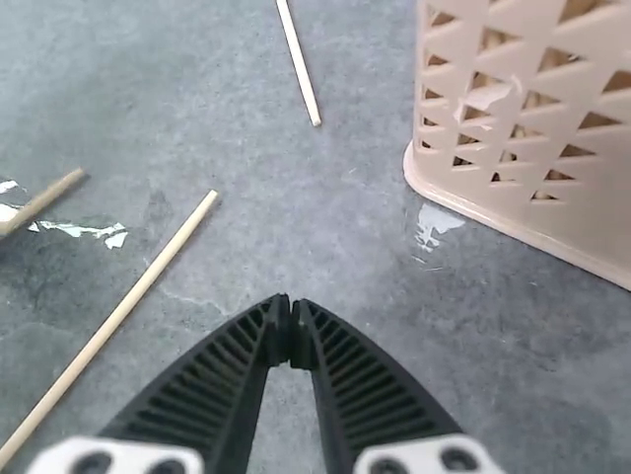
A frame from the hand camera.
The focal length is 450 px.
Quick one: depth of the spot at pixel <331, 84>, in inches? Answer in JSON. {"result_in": 9.3}
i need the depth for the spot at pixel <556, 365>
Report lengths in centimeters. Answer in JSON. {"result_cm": 17.2}
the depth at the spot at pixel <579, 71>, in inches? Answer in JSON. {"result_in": 4.2}
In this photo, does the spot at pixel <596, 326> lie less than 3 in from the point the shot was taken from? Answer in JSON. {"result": false}
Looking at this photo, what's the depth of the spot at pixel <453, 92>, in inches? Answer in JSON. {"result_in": 5.5}
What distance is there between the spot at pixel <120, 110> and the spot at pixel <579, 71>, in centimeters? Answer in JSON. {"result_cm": 22.9}
